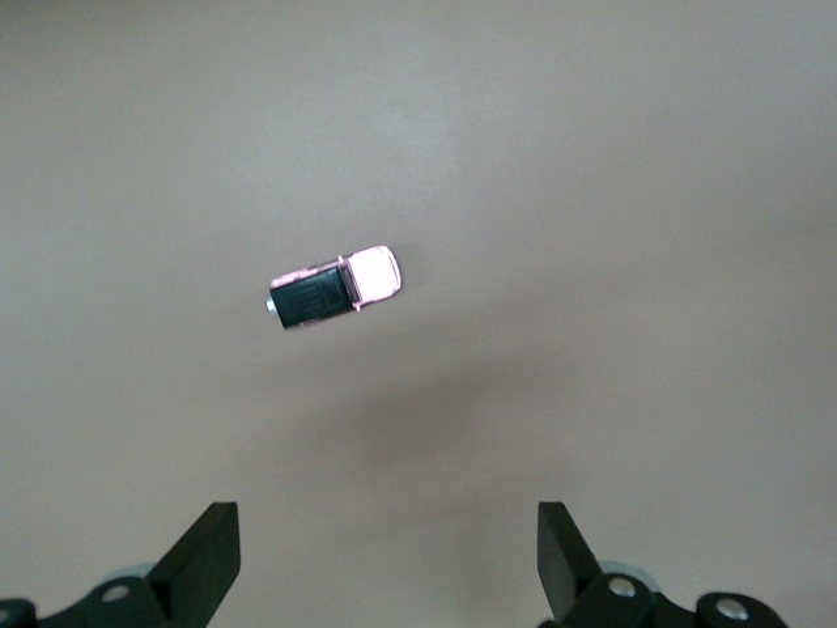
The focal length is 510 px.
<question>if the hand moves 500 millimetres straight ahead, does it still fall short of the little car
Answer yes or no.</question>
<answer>No.</answer>
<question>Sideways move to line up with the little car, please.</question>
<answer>Left by 72 millimetres.</answer>
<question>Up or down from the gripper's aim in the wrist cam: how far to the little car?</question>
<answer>Up by 65 millimetres.</answer>
